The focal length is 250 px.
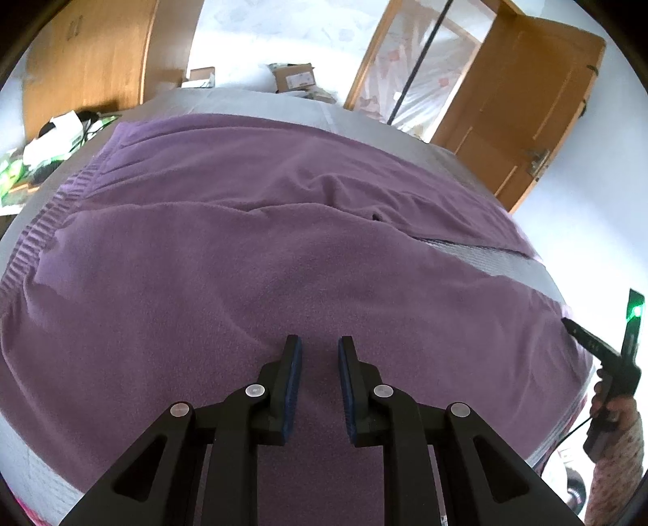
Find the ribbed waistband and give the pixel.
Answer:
(37, 227)

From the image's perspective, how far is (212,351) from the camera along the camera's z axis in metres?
0.100

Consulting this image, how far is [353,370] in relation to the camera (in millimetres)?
89

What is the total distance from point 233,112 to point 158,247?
0.312 m

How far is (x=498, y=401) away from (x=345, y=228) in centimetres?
16.7

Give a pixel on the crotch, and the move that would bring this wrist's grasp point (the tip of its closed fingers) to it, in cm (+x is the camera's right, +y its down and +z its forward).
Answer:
(365, 206), offset (3.4, -9.3, 6.5)

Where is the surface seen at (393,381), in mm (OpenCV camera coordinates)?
(36, 54, 119)

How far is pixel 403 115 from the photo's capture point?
153.0 centimetres

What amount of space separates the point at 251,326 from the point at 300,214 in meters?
0.082

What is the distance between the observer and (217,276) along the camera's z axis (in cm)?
12.2

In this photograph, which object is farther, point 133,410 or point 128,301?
point 128,301

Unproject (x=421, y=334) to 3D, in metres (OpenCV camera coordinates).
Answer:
(0.060, 0.034, 0.143)

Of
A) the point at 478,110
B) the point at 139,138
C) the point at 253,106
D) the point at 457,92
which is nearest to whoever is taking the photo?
the point at 139,138

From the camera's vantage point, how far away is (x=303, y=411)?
0.098 metres

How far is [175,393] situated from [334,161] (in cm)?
25.8

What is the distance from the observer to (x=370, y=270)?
15.4cm

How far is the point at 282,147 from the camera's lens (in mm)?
238

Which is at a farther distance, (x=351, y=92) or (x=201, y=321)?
(x=351, y=92)

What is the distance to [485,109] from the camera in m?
1.059
